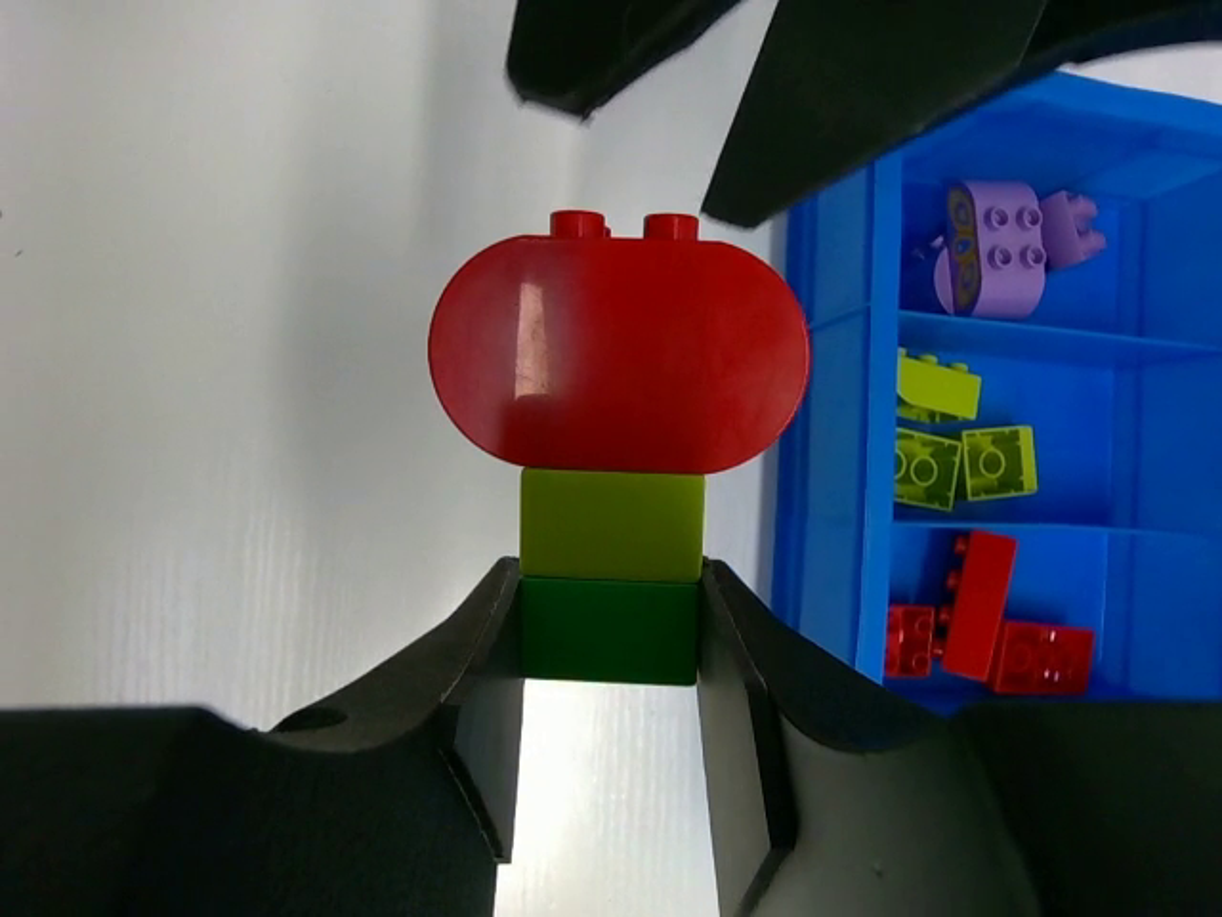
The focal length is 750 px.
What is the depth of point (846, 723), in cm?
7.0
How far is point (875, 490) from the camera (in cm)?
25.9
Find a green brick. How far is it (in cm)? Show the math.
Pixel: (592, 524)
Endpoints: (522, 522), (701, 530)
Span in the image = sqrt((701 - 522)^2 + (530 - 522)^2) = 179 px
Actual span ≈ 3.0 cm
Depth = focal length * actual span / span in the image = 750 * 3.0 / 179 = 12.6 cm
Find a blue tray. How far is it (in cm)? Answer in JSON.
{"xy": [1114, 367], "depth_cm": 37.2}
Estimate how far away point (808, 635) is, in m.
0.309
